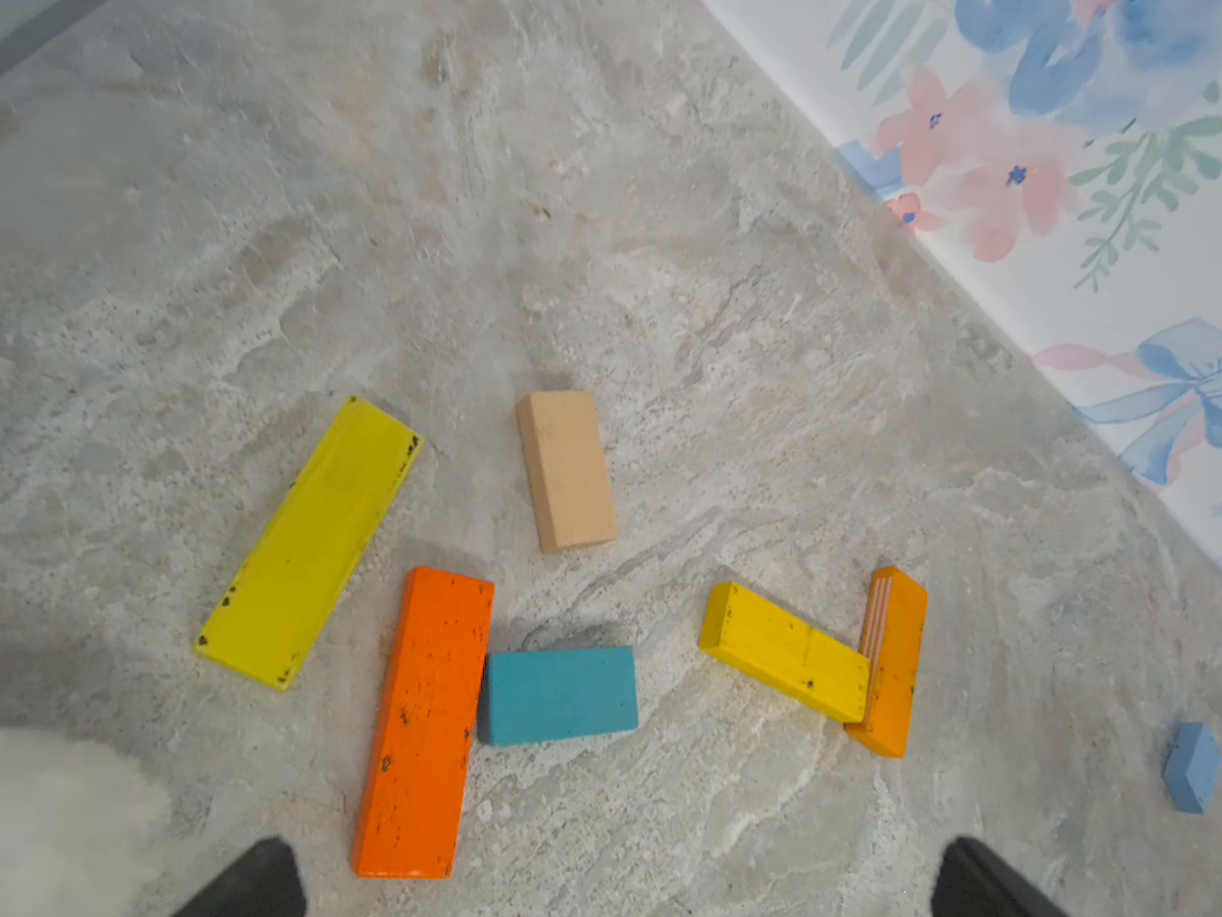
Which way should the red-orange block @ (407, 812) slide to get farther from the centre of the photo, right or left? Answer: left
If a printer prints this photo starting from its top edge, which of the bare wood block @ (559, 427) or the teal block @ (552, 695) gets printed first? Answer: the bare wood block
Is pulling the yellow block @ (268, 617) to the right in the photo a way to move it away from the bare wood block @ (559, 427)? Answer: no
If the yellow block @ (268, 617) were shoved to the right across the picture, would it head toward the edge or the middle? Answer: the middle
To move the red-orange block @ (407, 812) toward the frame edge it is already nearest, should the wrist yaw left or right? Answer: right
